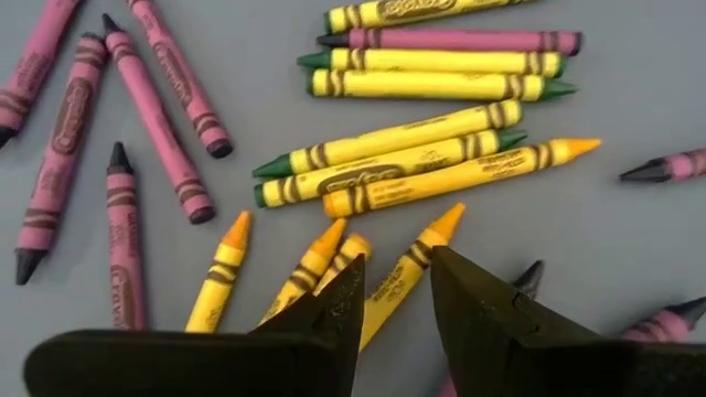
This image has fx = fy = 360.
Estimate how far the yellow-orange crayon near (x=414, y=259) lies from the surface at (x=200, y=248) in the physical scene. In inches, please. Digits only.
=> 2.8
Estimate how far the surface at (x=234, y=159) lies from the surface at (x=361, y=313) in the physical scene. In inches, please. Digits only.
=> 2.8
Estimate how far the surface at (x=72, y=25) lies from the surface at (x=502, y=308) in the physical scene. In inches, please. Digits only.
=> 7.1
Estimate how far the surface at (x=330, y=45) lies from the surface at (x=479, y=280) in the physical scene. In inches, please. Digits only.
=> 3.8
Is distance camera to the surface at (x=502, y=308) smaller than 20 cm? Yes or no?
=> yes
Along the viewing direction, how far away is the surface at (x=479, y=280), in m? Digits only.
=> 0.079
